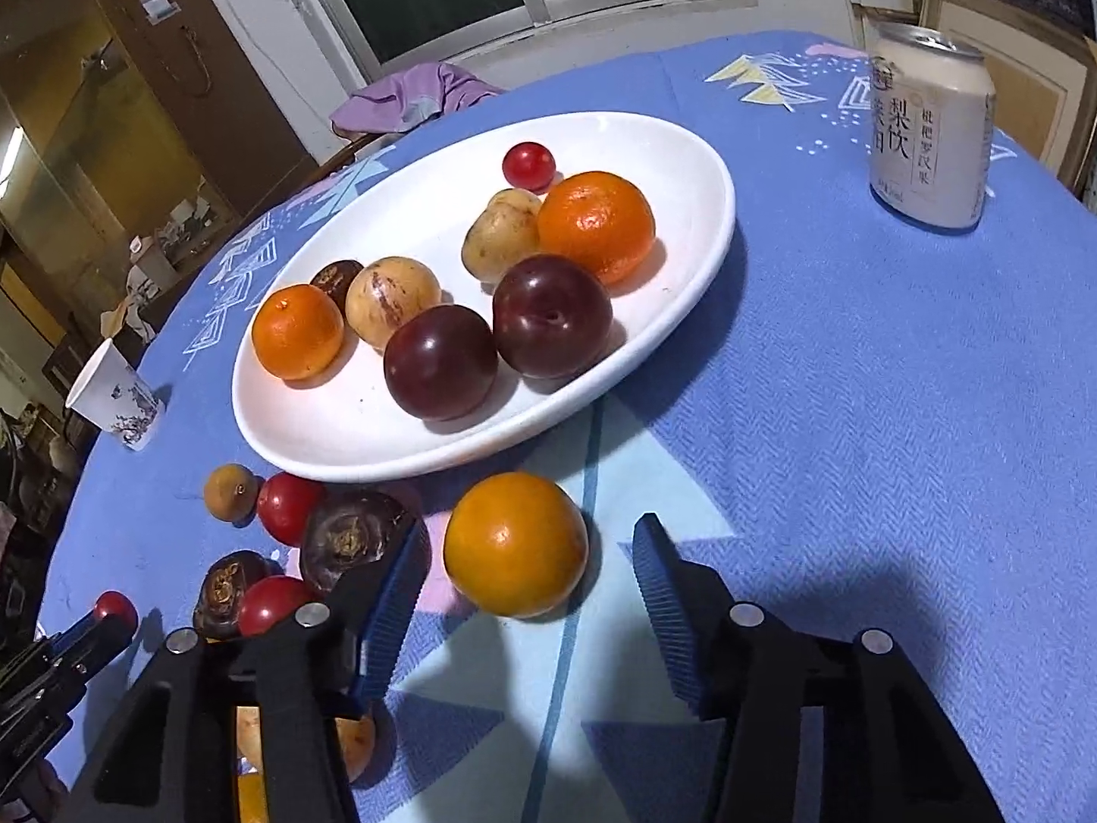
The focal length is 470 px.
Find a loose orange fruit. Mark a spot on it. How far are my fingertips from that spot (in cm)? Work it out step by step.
Where the fingertips would meet: pixel (536, 535), depth ≈ 12.9 cm
Loose orange fruit: pixel (516, 544), depth ≈ 10.4 cm
Ahead = object depth - fingertip depth = 10.4 - 12.9 = -2.5 cm
Right of the fingertips ≈ -0.5 cm
Down from the fingertips ≈ -0.5 cm
Distance = sqrt(ahead^2 + right^2 + down^2) = sqrt((-2.5)^2 + (-0.5)^2 + (-0.5)^2) = 2.6 cm
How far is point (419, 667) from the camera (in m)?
0.125
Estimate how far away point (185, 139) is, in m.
0.762
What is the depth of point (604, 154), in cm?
23.8
